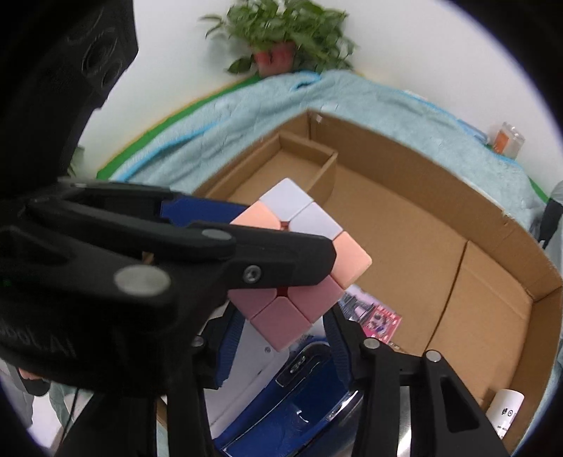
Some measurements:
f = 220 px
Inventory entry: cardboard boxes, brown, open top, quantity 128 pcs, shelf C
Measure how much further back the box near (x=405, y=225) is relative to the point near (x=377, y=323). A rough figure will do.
3 in

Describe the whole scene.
A black gripper reaches in from the left, holding a cube with pink and whitish squares over an open brown cardboard box. Inside the box are a shiny blue item, something pink with a pattern, and a small white cylinder. Behind it are a bluish-grey cloth, a leafy plant in a reddish pot and a small bottle with an orange lower part.

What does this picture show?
A black gripper holds a pink and white puzzle cube above an open cardboard box with several items in it.

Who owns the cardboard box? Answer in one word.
Unknown

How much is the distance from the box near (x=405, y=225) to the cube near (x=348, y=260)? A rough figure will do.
7 in

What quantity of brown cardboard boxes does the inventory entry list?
The entry lists 128 pcs.

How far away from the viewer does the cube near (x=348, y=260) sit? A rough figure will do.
4 in

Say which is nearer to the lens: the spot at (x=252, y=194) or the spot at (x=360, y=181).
the spot at (x=252, y=194)

